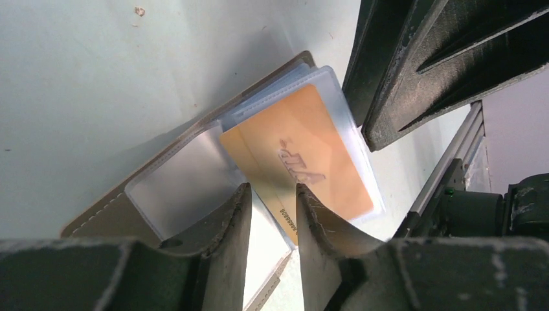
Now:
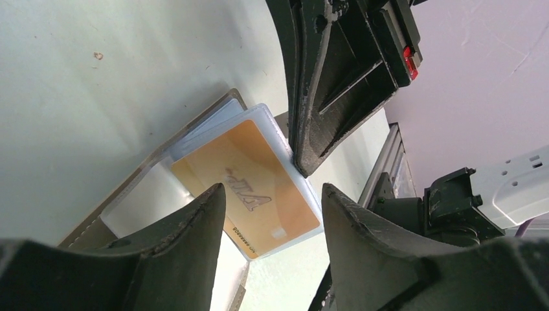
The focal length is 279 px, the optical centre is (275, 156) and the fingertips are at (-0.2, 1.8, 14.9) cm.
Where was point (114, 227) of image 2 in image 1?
[138, 200]
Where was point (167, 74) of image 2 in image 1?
[217, 35]
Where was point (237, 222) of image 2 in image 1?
[286, 203]
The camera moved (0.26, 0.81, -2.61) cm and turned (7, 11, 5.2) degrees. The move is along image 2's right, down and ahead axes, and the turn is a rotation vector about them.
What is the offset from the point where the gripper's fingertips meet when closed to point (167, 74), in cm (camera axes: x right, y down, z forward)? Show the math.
Same point in image 1: (217, 35)
Lens distortion: small
With the camera's turn undone = (217, 35) rotated by (-7, -11, -5.2) degrees = (152, 76)
Disparity in x = 152 − 167 = -15 px
Pixels from centre = 152 − 275 = -123 px
Depth = (focal length × move right − pixels from centre × move ahead) / disparity = (279 × 0.26 − (-123) × (-2.61)) / (-15) = (72.54 − 321.03) / (-15) = -248.49 / (-15) = 16.6 cm
Right of the camera = (x − centre x) × depth / focal length = (167 − 275) × 16.6 / 279 = -6.4 cm
Down from the camera = (y − centre y) × depth / focal length = (74 − 156) × 16.6 / 279 = -4.9 cm
From the fingertips = (right, down, depth) − fingertips = (-6.4, -4.9, 16.6) − (-0.2, 1.8, 14.9) = (-6.2, -6.7, 1.7) cm
Is that point where the fingertips would close? no
